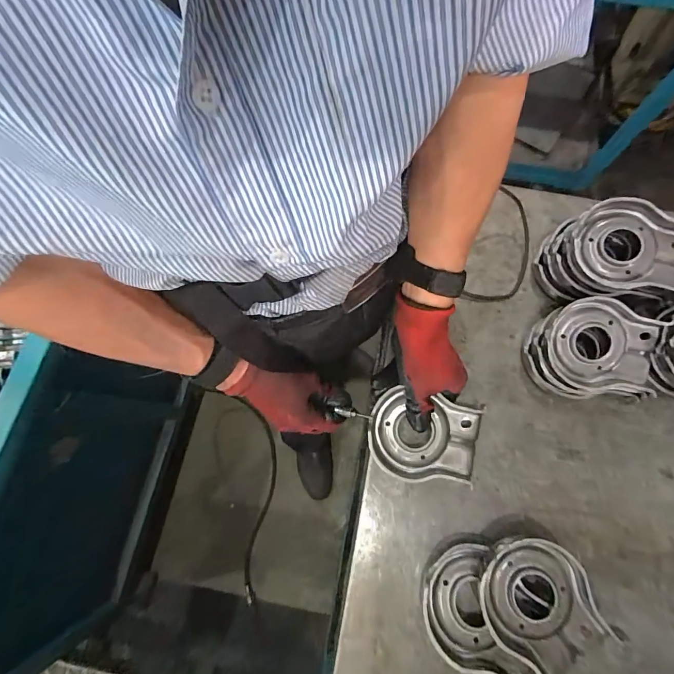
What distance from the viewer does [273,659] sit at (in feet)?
3.27

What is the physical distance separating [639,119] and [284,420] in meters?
1.29

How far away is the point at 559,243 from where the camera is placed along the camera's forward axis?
434 millimetres

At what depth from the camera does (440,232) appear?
0.29 metres

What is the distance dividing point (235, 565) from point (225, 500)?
168mm

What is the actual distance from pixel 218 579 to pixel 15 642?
466mm

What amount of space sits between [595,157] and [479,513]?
1.26m

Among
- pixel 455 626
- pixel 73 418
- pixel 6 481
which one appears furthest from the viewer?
pixel 73 418

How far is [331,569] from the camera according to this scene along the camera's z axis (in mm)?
1093

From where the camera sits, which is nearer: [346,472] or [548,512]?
[548,512]

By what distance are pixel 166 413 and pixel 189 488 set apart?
0.25m

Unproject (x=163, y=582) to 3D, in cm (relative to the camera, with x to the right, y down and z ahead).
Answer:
(-45.8, 65.3, 108.3)

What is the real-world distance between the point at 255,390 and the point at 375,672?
299mm

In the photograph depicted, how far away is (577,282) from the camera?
1.364 feet

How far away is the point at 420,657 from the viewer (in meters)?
0.39

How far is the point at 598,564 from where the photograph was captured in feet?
1.30

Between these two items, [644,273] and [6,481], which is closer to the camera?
[644,273]

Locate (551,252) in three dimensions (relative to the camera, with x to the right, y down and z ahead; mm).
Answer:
(273, -108, 439)

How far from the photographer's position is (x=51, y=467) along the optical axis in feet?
2.32

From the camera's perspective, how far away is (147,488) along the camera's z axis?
1.02m

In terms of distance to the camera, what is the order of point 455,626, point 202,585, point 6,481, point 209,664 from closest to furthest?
point 455,626
point 6,481
point 209,664
point 202,585

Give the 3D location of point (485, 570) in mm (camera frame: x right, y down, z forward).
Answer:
(154, 235, 384)

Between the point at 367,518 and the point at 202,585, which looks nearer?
the point at 367,518
